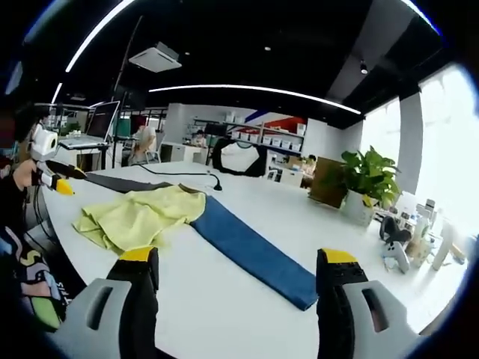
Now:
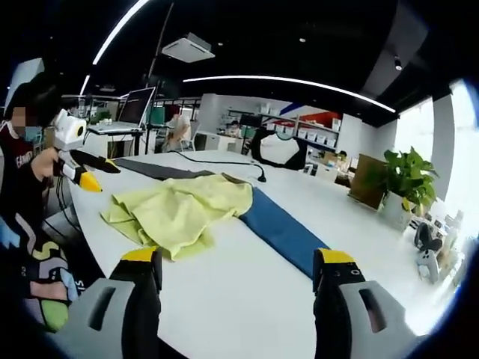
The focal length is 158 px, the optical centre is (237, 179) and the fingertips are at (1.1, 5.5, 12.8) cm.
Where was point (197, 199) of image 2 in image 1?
[154, 209]
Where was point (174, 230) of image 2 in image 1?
[131, 236]
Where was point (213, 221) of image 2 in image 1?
[166, 227]
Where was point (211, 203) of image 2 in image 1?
[165, 212]
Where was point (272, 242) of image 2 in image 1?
[220, 246]
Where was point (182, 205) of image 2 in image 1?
[138, 214]
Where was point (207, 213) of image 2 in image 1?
[161, 221]
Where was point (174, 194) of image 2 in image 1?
[133, 205]
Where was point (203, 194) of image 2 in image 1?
[161, 204]
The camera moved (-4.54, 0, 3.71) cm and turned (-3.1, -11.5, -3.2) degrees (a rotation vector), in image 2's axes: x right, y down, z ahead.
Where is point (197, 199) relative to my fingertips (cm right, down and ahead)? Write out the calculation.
Match in image 1: (154, 209)
Lens distortion: too large to triangulate
Depth by eye ≈ 33.7 cm
Right of the camera ≈ -8.8 cm
Down from the camera ≈ 4.4 cm
Offset = (right, down, depth) - fingertips = (-8.8, 4.4, 33.7) - (1.1, 5.5, 12.8) = (-9.9, -1.1, 20.9) cm
If I closed now, would that point be between the fingertips? no
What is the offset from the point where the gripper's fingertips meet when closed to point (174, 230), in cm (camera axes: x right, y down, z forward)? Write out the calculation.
Match in image 1: (131, 236)
Lens distortion: too large to triangulate
Depth by eye ≈ 22.5 cm
Right of the camera ≈ -10.0 cm
Down from the camera ≈ 8.2 cm
Offset = (right, down, depth) - fingertips = (-10.0, 8.2, 22.5) - (1.1, 5.5, 12.8) = (-11.1, 2.7, 9.7) cm
If I closed now, would that point be between the fingertips? no
